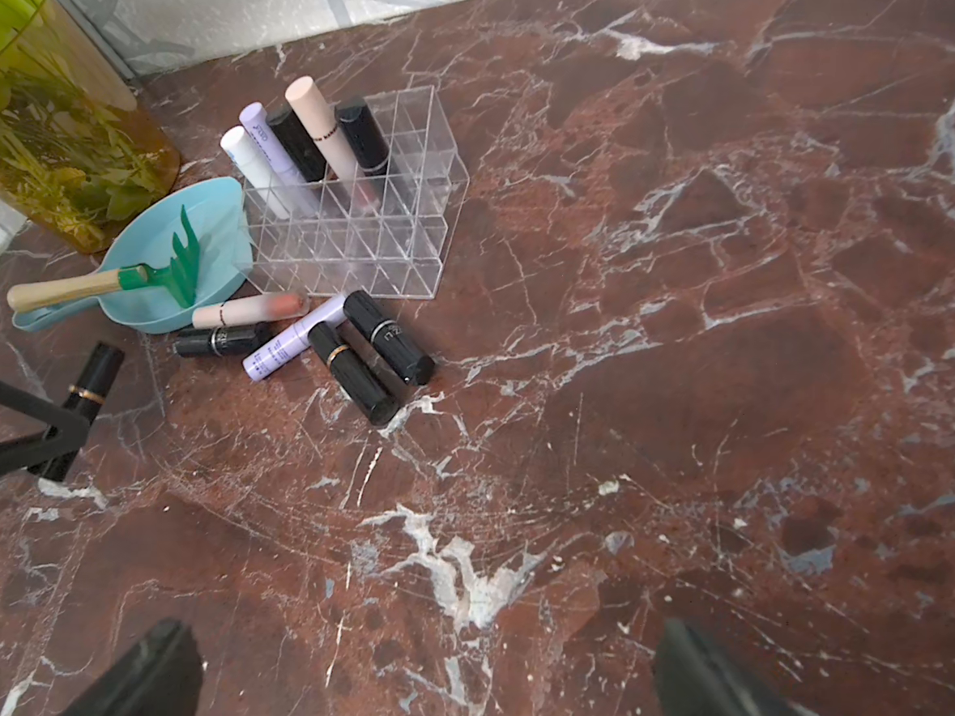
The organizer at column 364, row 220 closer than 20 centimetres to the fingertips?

no

